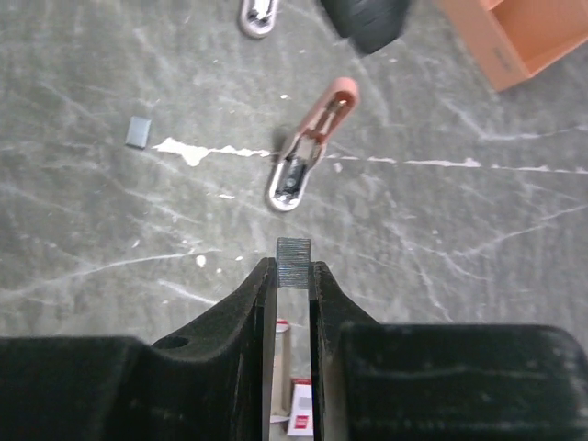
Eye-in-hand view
(1) Where along the depth axis is the point at 586,28, counting from the camera? Round it.
Solution: approx. 38 cm
(2) Camera distance of the point at 583,91? Round it.
Solution: approx. 51 cm
(3) What depth would a depth sensor at the camera report for the point at 6,62? Round it.
Solution: approx. 26 cm
(4) How far are the point at 537,260 and the point at 137,308 from each other? Round it.
Solution: approx. 42 cm
(5) The point at 28,19 is how far from the camera? Round it.
Solution: approx. 27 cm
